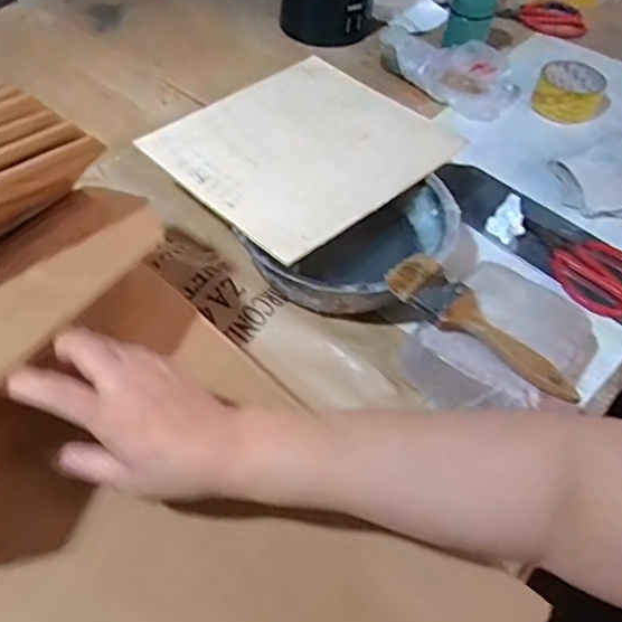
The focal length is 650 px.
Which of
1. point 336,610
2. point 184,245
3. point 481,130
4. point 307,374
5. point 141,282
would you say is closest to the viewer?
point 336,610

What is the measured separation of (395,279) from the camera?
0.577 metres

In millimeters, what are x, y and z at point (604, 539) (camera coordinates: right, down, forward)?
(146, 114, 344)

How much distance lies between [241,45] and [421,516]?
2.807 feet

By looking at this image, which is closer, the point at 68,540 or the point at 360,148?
the point at 68,540

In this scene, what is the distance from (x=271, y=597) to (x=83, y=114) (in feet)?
2.257

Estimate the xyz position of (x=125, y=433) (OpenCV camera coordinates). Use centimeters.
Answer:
(-10.8, 7.1, 37.0)

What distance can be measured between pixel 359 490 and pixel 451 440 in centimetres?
6.0

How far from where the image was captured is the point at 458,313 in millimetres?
560

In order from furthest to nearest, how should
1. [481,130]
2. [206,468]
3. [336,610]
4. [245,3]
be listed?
[245,3] → [481,130] → [336,610] → [206,468]

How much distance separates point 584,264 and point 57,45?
80.1 cm

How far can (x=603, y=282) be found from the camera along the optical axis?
27.68 inches

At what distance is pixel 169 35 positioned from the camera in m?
1.018

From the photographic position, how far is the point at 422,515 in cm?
38.3

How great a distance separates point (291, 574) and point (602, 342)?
39.3 centimetres

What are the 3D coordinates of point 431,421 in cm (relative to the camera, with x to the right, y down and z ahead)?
(6.9, 6.4, 38.8)

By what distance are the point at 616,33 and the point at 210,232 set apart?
813mm

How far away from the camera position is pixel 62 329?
383mm

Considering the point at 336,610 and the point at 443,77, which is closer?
the point at 336,610

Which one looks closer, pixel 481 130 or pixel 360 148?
pixel 360 148

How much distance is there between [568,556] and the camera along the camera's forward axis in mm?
361

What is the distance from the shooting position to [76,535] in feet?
1.356

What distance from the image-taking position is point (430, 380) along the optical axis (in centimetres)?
57.7
